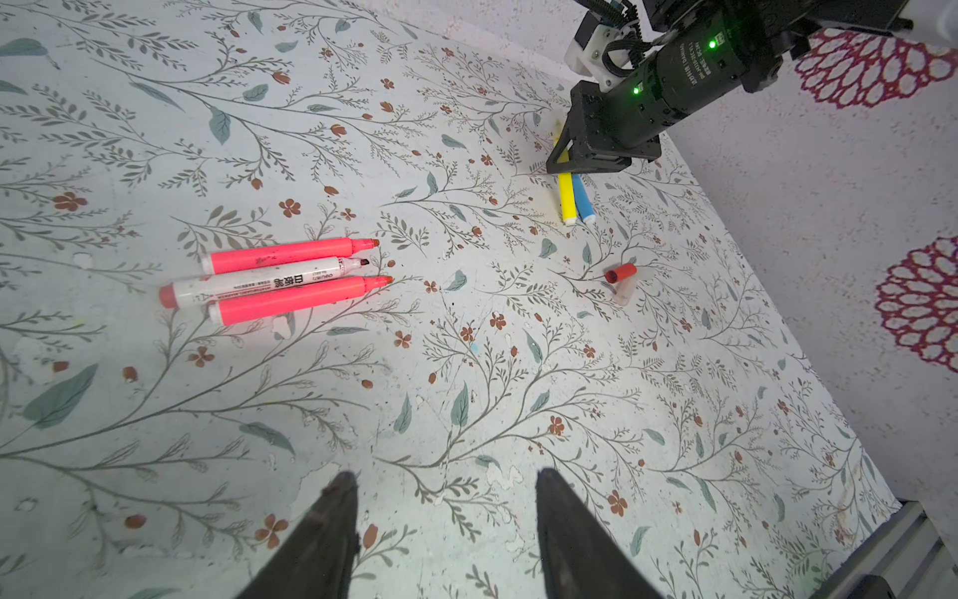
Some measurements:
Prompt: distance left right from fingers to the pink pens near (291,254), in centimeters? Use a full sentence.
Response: The left-right offset of the pink pens near (291,254) with respect to the end effector is 11.2 cm to the left.

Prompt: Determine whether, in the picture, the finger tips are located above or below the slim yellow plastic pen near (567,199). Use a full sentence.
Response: The finger tips appear below the slim yellow plastic pen near (567,199) in the picture.

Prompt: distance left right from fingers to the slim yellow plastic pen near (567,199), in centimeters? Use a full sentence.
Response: The left-right offset of the slim yellow plastic pen near (567,199) with respect to the end effector is 14.8 cm to the right.

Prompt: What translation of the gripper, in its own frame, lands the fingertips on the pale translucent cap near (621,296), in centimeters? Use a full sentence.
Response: The hand-frame displacement from the fingertips to the pale translucent cap near (621,296) is 20.1 cm to the right, 8.6 cm down and 28.0 cm forward.

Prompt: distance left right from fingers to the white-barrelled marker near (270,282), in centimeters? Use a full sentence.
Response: The left-right offset of the white-barrelled marker near (270,282) with respect to the end effector is 12.0 cm to the left.

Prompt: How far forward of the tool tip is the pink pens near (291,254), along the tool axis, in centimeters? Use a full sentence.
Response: For the fingertips to be even with the pink pens near (291,254), the arm must advance 17.0 cm.

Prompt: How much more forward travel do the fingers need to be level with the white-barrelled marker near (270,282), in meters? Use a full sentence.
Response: The gripper's remaining advance to be level with the white-barrelled marker near (270,282) is 0.148 m.

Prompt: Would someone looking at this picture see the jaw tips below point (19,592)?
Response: No.

